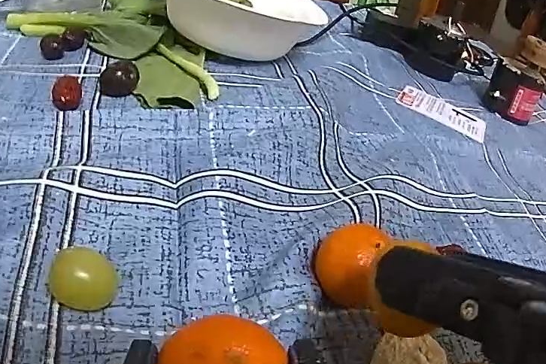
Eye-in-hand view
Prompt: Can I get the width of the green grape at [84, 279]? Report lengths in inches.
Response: 1.1 inches.

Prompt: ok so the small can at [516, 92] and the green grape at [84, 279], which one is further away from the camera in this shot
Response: The small can.

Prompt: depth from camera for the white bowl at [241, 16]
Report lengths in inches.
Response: 12.2 inches.

